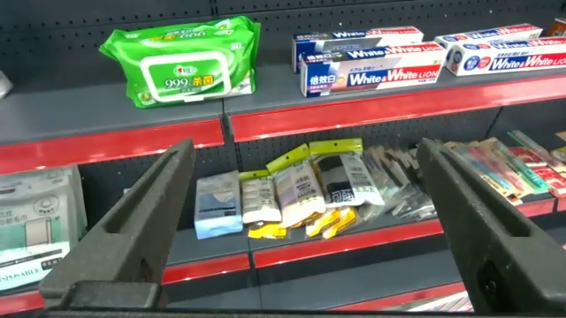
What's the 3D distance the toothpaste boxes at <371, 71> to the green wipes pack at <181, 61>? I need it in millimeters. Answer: 269 mm
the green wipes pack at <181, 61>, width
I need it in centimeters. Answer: 10.7 cm
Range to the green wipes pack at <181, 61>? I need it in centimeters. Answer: 38.5 cm
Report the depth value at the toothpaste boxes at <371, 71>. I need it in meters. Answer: 0.429 m
